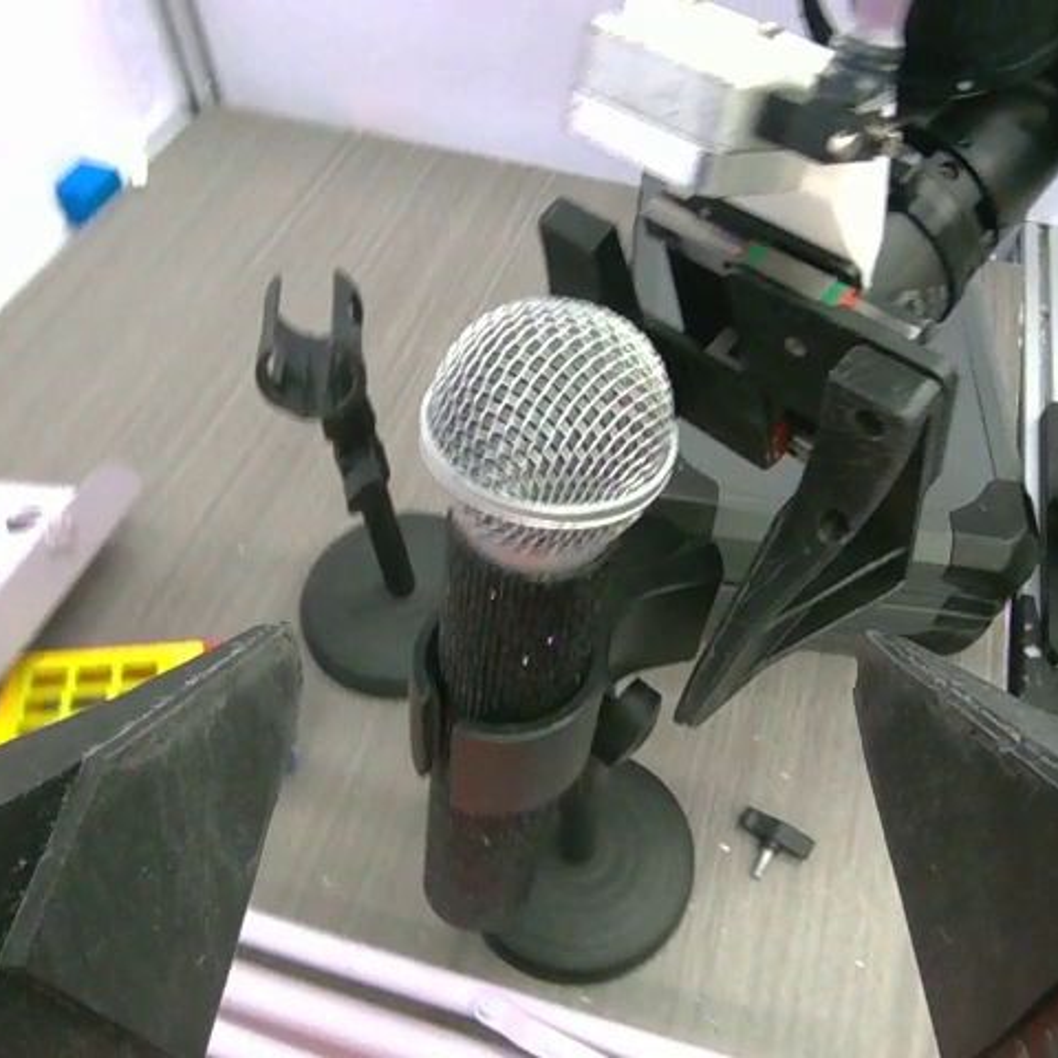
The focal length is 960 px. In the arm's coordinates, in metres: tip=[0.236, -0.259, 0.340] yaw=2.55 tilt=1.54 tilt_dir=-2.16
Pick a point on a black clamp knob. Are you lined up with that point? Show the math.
Black clamp knob: pixel (781, 838)
Where the gripper would land if lowered straight down: (584, 1007)
Gap right in the image ≈ 0.093 m
Gap up in the image ≈ 0.086 m
Image right, in the arm's axes = (cos(yaw), sin(yaw)) = (cos(2.55), sin(2.55)) = (-0.830, 0.558)
Image up, in the arm's axes = (-sin(yaw), cos(yaw)) = (-0.558, -0.830)
Move = gap right * image right + gap up * image up = 0.093 * (-0.830, 0.558) + 0.086 * (-0.558, -0.830) = (-0.125, -0.019) m
Goal = tip + move = (0.236, -0.259) + (-0.125, -0.019) = (0.111, -0.278) m
Distance to move = sqrt((-0.125)^2 + (-0.019)^2) = 0.126 m
Lined up (within 0.02 m)? 0.126 >= 0.02, so no
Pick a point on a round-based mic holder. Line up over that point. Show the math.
Round-based mic holder: pixel (373, 583)
Where the gripper would land if lowered straight down: (584, 1007)
Gap right in the image ≈ -0.116 m
Gap up in the image ≈ 0.222 m
Image right, in the arm's axes = (cos(yaw), sin(yaw)) = (cos(2.55), sin(2.55)) = (-0.830, 0.558)
Image up, in the arm's axes = (-sin(yaw), cos(yaw)) = (-0.558, -0.830)
Move = gap right * image right + gap up * image up = -0.116 * (-0.830, 0.558) + 0.222 * (-0.558, -0.830) = (-0.028, -0.249) m
Goal = tip + move = (0.236, -0.259) + (-0.028, -0.249) = (0.208, -0.508) m
Distance to move = sqrt((-0.028)^2 + (-0.249)^2) = 0.251 m
Already lined up (within 0.02 m)? 0.251 >= 0.02, so no
